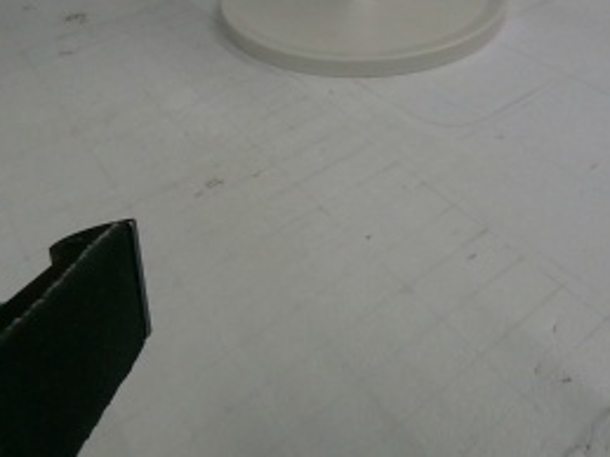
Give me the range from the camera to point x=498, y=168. 0.24 metres
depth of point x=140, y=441 0.17 metres
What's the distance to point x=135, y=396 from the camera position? 0.18 metres
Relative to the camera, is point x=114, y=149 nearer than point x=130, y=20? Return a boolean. true
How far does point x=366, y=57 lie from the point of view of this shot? 0.31 metres
